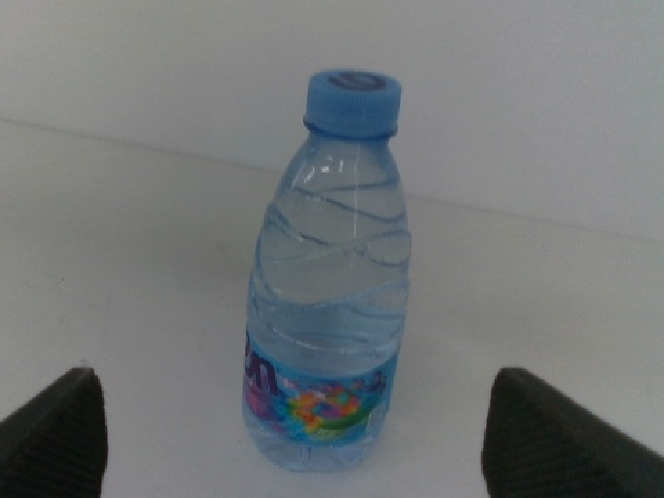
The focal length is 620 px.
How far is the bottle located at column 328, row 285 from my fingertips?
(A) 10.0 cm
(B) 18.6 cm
A
